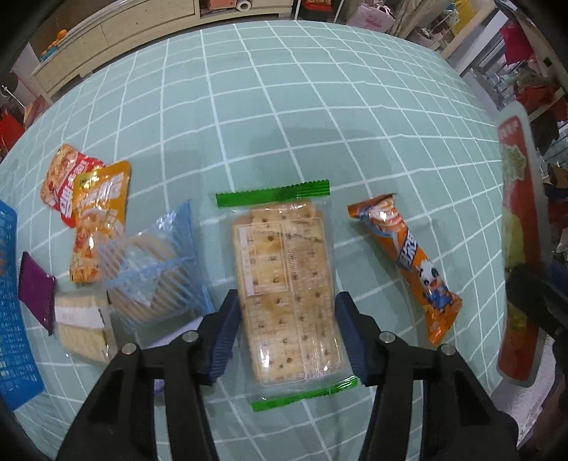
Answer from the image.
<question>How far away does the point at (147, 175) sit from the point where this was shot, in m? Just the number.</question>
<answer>0.120</answer>
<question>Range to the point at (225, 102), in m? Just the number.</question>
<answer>0.139</answer>
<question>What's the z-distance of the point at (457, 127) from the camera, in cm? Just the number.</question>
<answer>18.3</answer>
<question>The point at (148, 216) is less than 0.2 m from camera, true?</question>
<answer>Yep</answer>
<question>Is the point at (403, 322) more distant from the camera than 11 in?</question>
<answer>Nope</answer>
